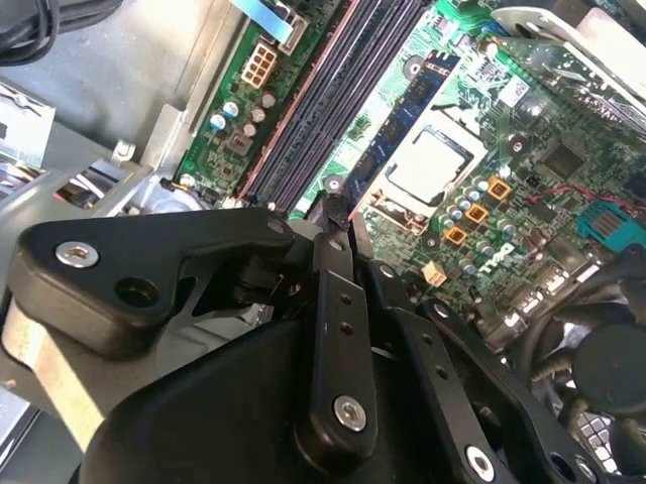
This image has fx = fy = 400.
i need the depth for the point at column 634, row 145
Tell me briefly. 22.6cm from the camera.
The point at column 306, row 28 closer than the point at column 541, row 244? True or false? True.
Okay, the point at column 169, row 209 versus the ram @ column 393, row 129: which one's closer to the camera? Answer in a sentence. The ram @ column 393, row 129 is closer.
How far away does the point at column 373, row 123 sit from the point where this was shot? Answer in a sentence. It's 21.8cm away.
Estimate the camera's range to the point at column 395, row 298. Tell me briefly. Approximately 11.4cm.
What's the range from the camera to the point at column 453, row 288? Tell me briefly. 27.7cm or so.
